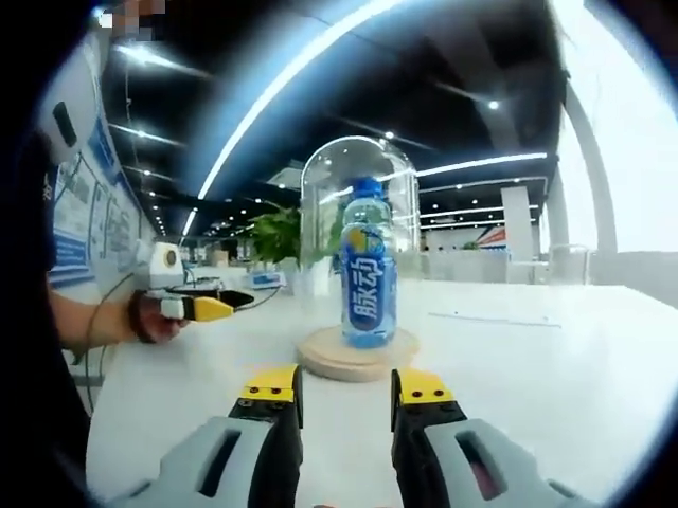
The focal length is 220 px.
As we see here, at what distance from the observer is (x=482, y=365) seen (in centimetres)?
20.3

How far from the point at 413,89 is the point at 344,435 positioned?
3.025 metres

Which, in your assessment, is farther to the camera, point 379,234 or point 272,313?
point 272,313

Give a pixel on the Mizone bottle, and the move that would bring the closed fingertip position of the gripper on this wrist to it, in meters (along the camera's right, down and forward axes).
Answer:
[369,279], offset (0.013, -0.033, 0.125)

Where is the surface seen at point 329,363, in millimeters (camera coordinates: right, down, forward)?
(-19, 109, 219)

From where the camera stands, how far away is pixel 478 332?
31.2 cm

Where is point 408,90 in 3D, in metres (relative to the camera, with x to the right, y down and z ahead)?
(0.732, -2.067, 2.075)

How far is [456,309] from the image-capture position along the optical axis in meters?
0.484

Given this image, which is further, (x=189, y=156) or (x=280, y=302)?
(x=189, y=156)

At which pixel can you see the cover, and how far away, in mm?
(361, 239), 251 mm

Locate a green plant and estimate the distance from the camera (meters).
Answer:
(275, 235), 0.632 meters

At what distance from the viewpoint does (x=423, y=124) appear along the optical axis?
268.2cm

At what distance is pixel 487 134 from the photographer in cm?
261.4

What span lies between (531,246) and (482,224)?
1.323m

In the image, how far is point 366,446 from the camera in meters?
0.110

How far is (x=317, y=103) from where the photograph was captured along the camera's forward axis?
7.675ft

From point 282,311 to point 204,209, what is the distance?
5.369 m

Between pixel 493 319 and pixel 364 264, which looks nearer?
pixel 364 264

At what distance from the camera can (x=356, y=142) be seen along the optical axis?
0.237 meters

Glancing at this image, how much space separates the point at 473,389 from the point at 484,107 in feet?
11.102
